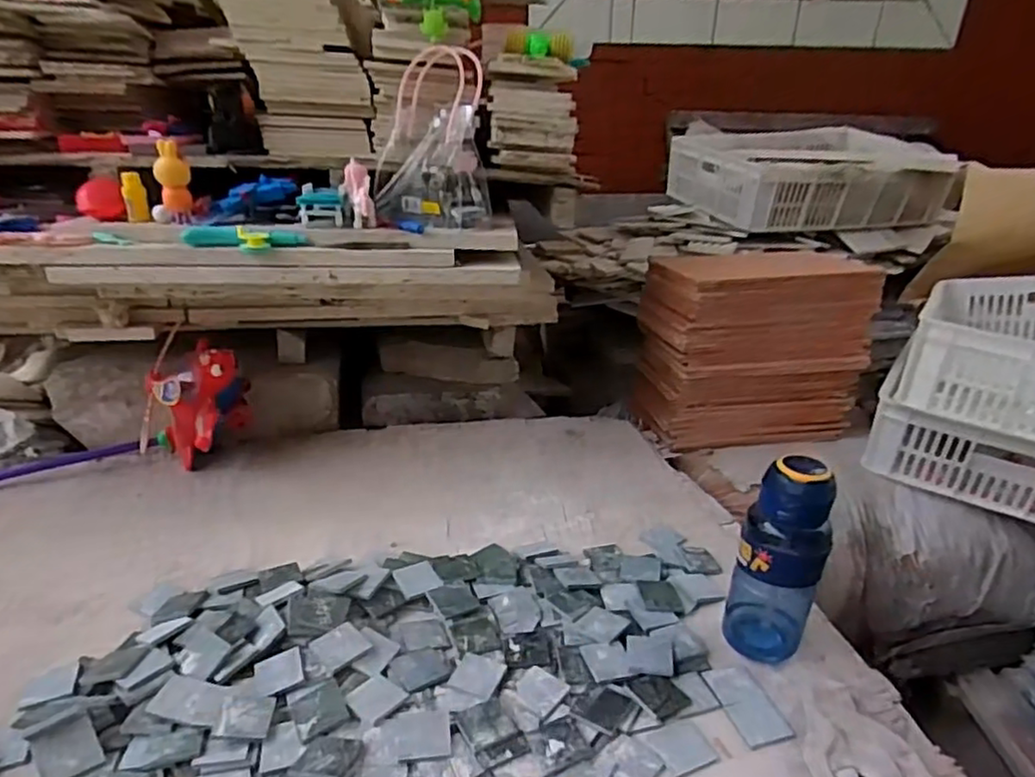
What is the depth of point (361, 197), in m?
0.910
